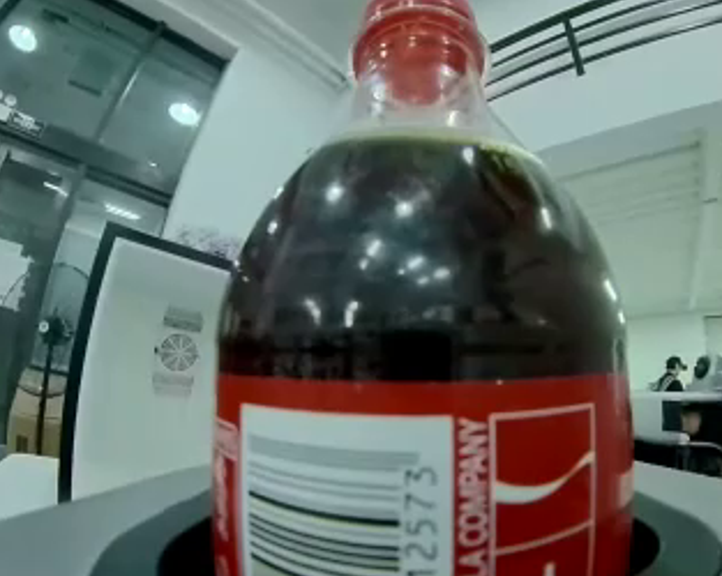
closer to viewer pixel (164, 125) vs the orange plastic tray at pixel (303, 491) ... No orange plastic tray in this image
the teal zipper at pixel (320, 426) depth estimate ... No teal zipper in view
